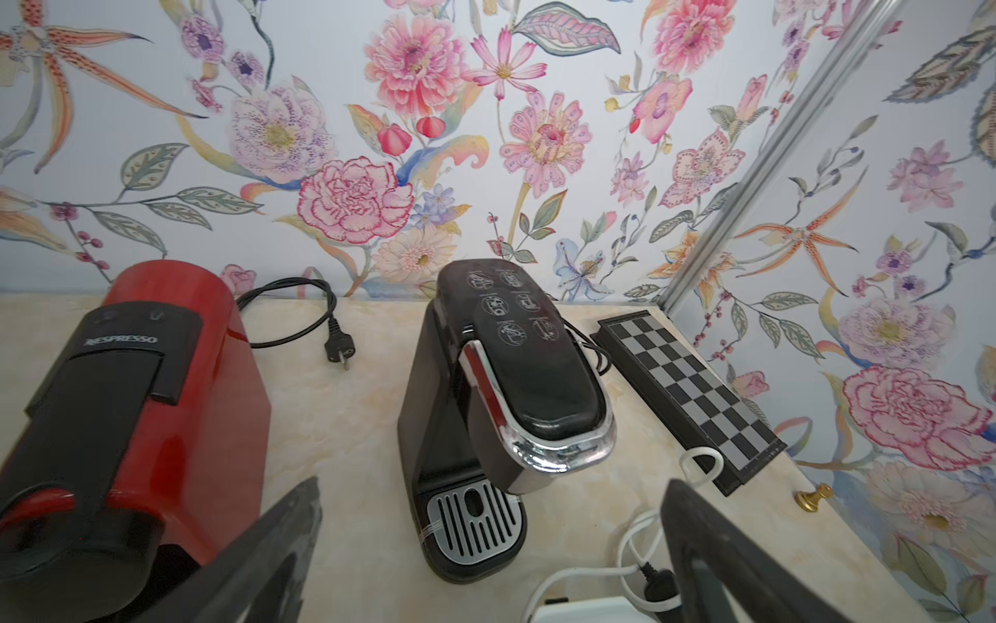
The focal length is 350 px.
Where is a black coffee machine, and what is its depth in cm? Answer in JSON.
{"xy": [506, 420], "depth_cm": 21.9}
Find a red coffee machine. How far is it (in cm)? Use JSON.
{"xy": [133, 472], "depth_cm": 17.9}
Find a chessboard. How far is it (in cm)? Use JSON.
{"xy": [703, 414], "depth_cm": 57.0}
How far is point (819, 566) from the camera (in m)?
0.471
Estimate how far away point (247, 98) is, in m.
0.400
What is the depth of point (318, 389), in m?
0.449
